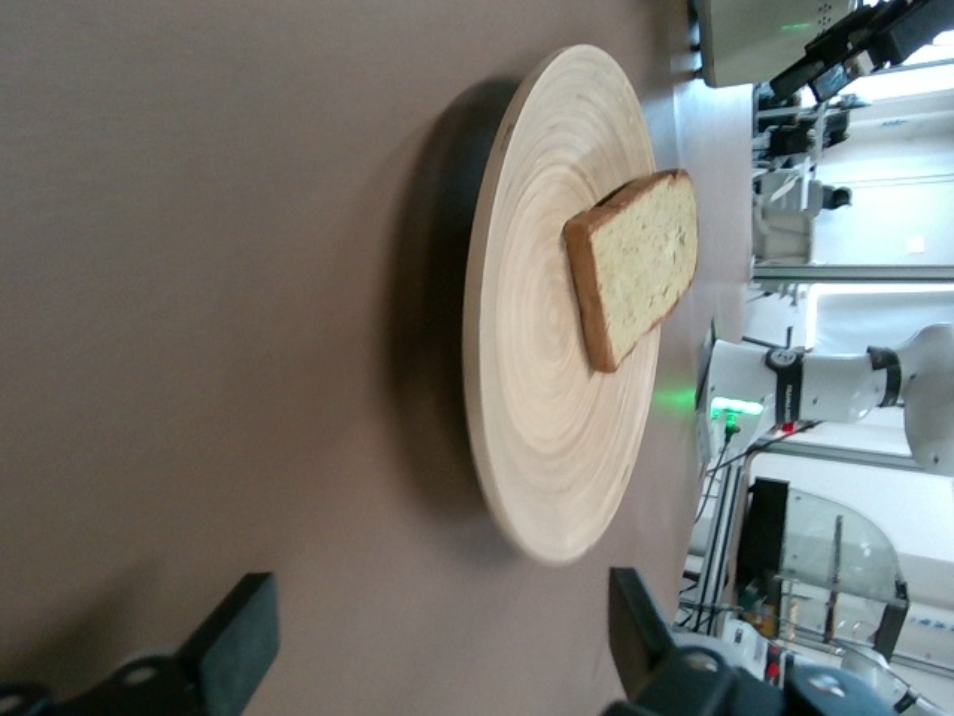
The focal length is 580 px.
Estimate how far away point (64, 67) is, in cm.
13.7
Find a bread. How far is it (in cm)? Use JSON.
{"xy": [634, 261], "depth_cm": 41.6}
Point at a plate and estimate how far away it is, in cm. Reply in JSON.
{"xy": [537, 387], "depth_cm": 34.9}
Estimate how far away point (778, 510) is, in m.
1.911
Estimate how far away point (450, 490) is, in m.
0.303
